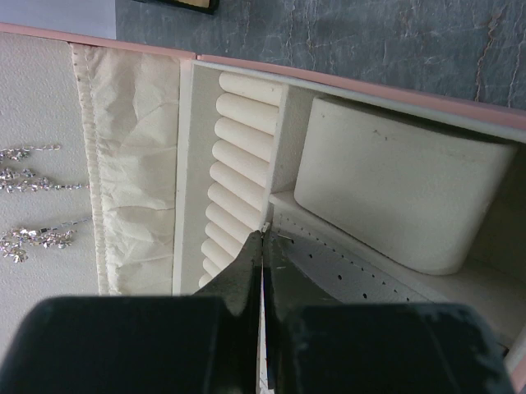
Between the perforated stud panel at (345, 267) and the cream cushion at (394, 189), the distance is 4 centimeters.
